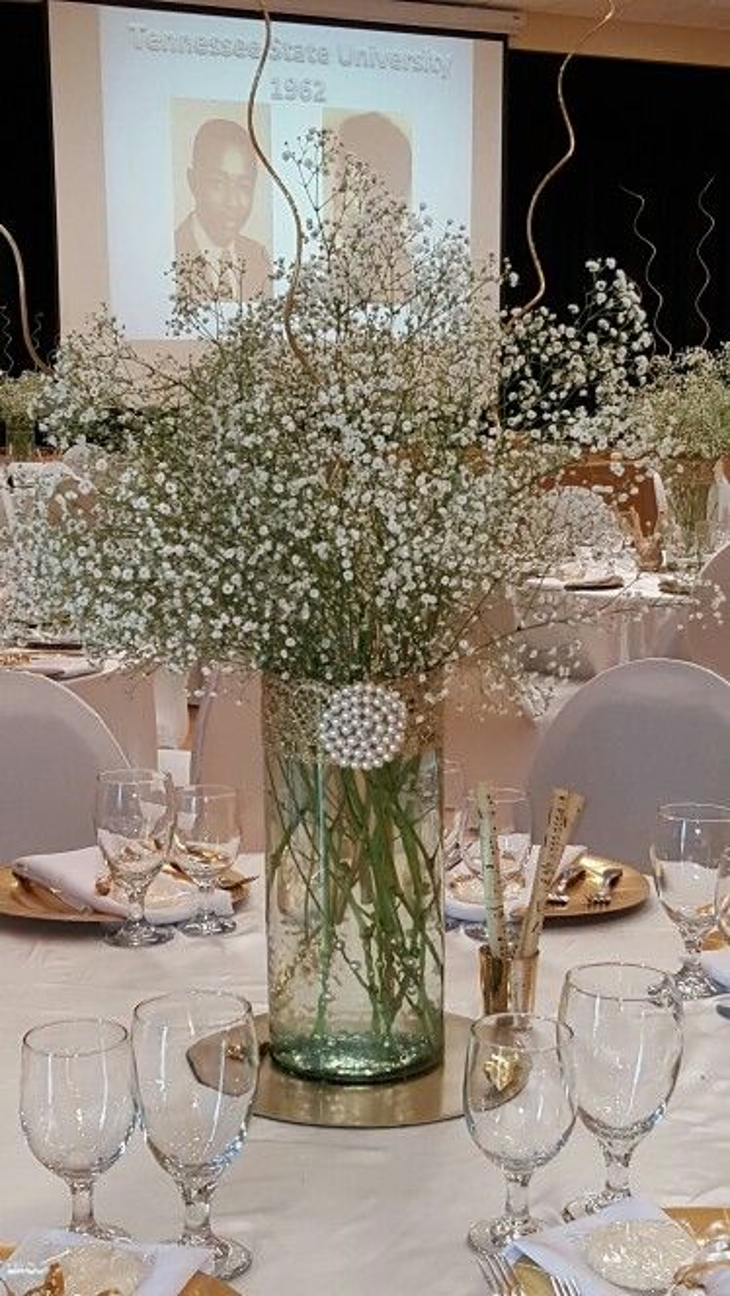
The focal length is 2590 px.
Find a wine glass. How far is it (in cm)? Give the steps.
Position in the image: (198, 1099)
Edge pixels: (190, 990), (219, 1277)
Size in pixels = sqrt((219 - 190)**2 + (1277 - 990)**2) = 288 px
Actual size ~ 18.6 cm
Depth = focal length * actual size / size in pixels = 2590 * 18.6 / 288 = 167.3 cm
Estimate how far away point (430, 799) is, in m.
1.89
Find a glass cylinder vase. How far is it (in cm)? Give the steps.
Position in the image: (352, 896)
Edge pixels: (332, 689), (364, 1080)
Size in pixels = sqrt((364 - 332)**2 + (1080 - 689)**2) = 392 px
Actual size ~ 28.3 cm
Depth = focal length * actual size / size in pixels = 2590 * 28.3 / 392 = 187.0 cm
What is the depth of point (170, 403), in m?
1.86
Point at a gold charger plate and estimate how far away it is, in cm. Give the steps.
Position in the image: (586, 885)
Edge pixels: (471, 920), (647, 877)
Size in pixels = sqrt((647 - 471)**2 + (920 - 877)**2) = 181 px
Actual size ~ 15.9 cm
Depth = focal length * actual size / size in pixels = 2590 * 15.9 / 181 = 227.5 cm
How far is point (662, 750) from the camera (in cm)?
267.9
